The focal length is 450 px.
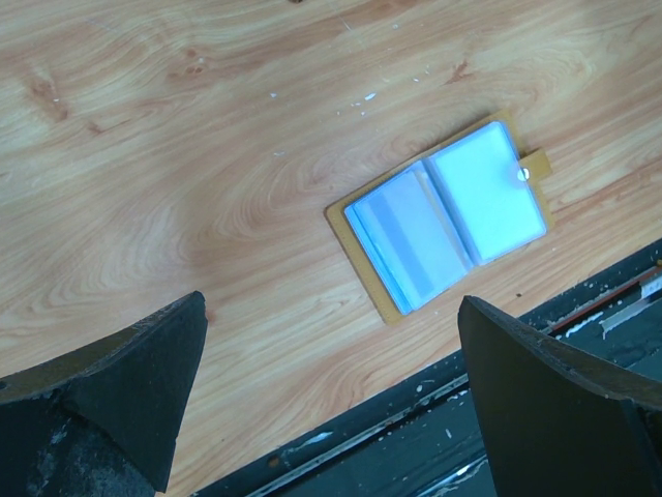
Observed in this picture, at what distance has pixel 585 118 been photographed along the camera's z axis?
37.0 cm

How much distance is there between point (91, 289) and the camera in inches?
11.53

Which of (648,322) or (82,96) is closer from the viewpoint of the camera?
(82,96)

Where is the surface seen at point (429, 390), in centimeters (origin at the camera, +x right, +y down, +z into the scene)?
(8.2, 11.9, 37.1)

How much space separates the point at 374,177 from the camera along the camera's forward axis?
0.331m

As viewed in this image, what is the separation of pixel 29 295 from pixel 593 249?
433mm

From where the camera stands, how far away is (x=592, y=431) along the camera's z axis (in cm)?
7.3

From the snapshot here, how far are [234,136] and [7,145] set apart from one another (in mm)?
136

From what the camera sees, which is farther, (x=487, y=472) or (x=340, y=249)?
(x=487, y=472)

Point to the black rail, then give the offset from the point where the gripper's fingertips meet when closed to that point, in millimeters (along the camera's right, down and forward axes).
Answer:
(386,427), offset (45, 126, 212)

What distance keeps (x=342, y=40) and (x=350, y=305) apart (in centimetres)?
19.1

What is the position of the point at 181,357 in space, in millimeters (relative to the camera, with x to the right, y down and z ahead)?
(-42, 30, 125)

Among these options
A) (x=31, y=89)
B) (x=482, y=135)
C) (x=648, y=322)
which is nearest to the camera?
(x=31, y=89)

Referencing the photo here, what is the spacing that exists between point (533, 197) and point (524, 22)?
0.459 ft

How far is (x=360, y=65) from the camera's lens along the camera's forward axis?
32.0cm

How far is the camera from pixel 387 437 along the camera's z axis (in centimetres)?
35.7

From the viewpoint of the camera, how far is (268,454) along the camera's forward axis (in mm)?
337

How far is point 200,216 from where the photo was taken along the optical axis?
0.304m
